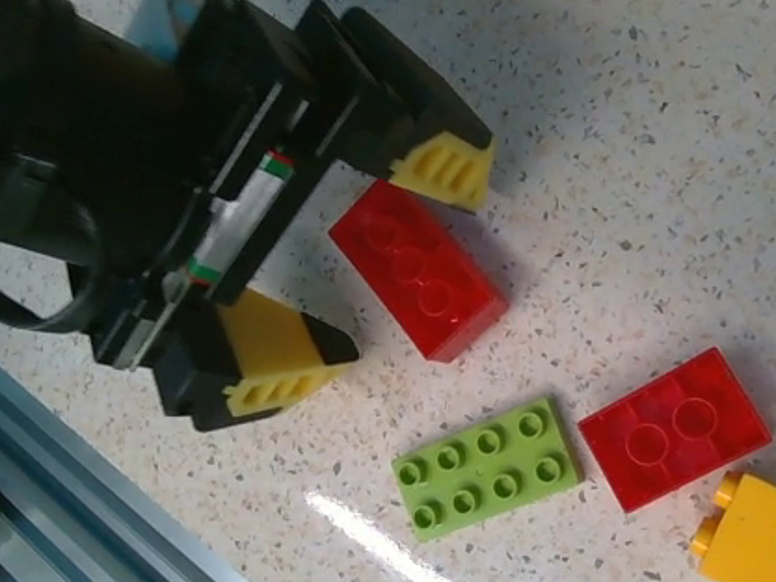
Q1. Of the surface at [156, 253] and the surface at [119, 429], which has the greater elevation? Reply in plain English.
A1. Of the surface at [156, 253] and the surface at [119, 429], the surface at [156, 253] is higher.

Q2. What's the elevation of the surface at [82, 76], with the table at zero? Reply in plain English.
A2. Relative to the table, the height of the surface at [82, 76] is 14.0 cm.

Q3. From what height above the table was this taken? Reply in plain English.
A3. The lens's height over the table is 24.9 cm.

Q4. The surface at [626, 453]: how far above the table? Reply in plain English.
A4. The surface at [626, 453] is 2.2 cm above the table.

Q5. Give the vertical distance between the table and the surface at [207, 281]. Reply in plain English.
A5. The surface at [207, 281] is 10.2 cm above the table.

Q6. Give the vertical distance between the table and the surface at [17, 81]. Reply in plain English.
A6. Measured up from the table, the surface at [17, 81] is at 15.2 cm.

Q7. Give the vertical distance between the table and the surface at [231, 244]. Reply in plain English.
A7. The surface at [231, 244] is 10.4 cm above the table.

